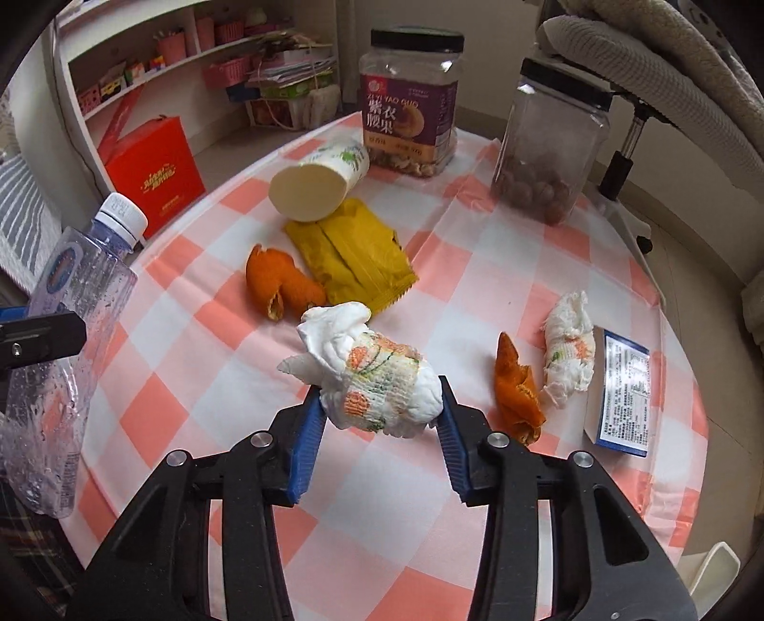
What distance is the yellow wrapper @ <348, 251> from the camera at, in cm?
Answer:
approximately 21 centimeters
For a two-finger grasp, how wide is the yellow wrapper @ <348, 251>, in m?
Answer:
approximately 0.07 meters
